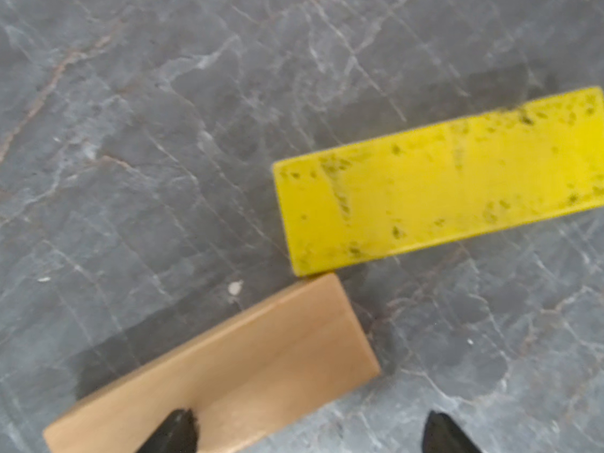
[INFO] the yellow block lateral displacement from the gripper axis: 3.5 cm right
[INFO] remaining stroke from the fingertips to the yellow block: 2.8 cm
